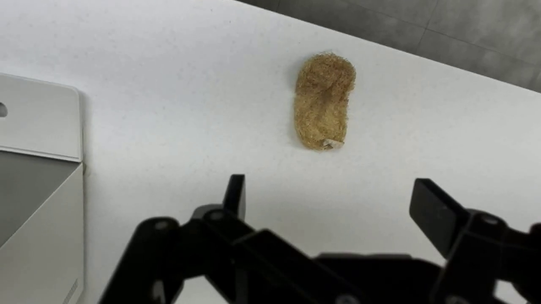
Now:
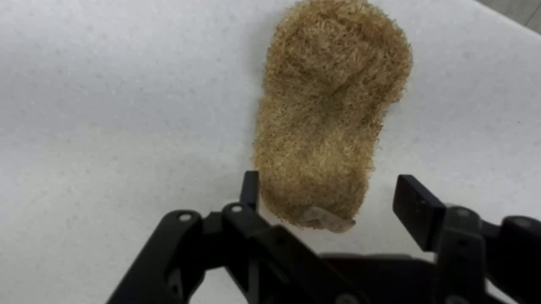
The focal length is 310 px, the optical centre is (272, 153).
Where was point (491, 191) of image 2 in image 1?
[400, 119]
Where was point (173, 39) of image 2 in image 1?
[254, 79]
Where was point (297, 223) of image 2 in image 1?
[320, 148]
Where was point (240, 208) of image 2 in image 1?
on the gripper
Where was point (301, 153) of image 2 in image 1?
[316, 117]
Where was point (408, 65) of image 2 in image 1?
[354, 75]
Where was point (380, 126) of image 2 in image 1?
[347, 100]
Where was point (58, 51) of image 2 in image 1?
[203, 92]
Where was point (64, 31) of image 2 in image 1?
[205, 83]
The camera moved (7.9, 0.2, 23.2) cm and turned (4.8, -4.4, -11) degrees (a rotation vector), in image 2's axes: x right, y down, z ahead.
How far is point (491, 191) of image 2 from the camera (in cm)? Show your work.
In image 1: (400, 119)
Lens distortion: small
Without the rotation = (400, 119) rotated by (-4.8, 4.4, 11) degrees = (430, 172)
Shift in x = 430 - 491 = -61 px
Pixels from centre = 430 - 272 = 158 px
Depth = (focal length * move right - pixels from centre * move ahead) / shift = (310 * 7.9 - 158 * 23.2) / (-61) = (2449 - 3665.6) / (-61) = -1216.6 / (-61) = 19.9 cm
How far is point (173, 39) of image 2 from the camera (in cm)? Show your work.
In image 1: (254, 79)
Lens distortion: small
Without the rotation = (254, 79) rotated by (-4.8, 4.4, 11) degrees = (290, 106)
Shift in x = 290 - 173 = 117 px
Pixels from centre = 290 - 272 = 18 px
Depth = (focal length * move right - pixels from centre * move ahead) / shift = (310 * 7.9 - 18 * 23.2) / 117 = (2449 - 417.6) / 117 = 2031.4 / 117 = 17.4 cm
